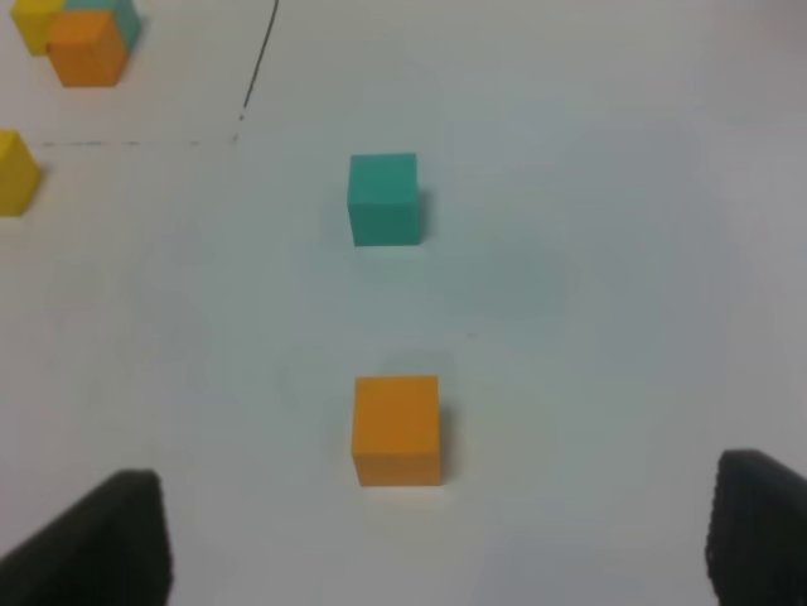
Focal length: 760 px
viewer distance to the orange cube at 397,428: 34.9 centimeters
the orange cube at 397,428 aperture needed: 4.1 centimeters
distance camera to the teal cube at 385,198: 44.1 centimeters
